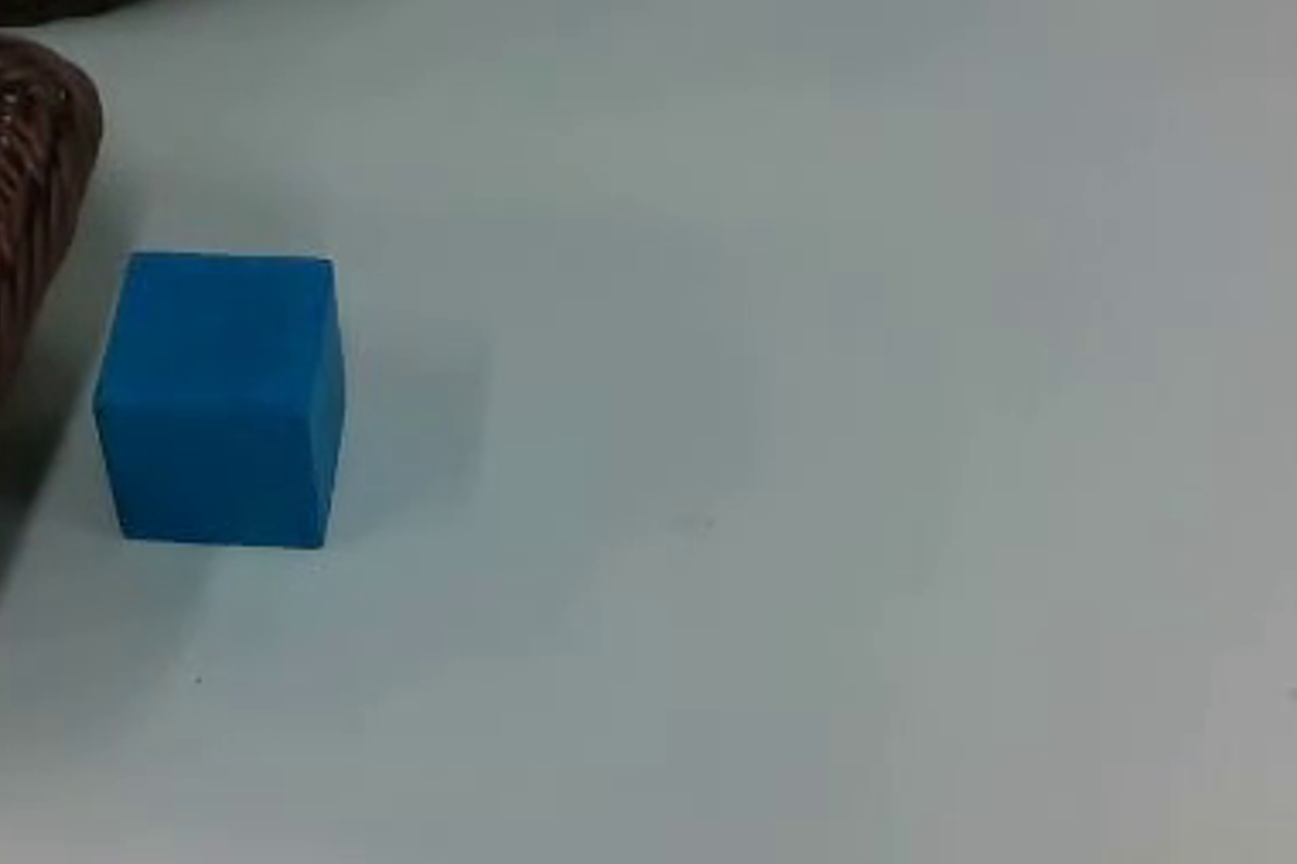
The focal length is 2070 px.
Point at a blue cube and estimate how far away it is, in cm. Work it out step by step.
Location: (223, 394)
Endpoints: (213, 545), (224, 255)
Size in the image = √((224 - 213)² + (545 - 255)²) = 290 px
True size ≈ 6.9 cm
Distance from the camera = focal length × true size / size in the image = 2070 × 6.9 / 290 = 49.3 cm
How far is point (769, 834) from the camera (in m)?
0.440
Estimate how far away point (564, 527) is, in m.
0.495
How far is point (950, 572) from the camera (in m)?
0.482
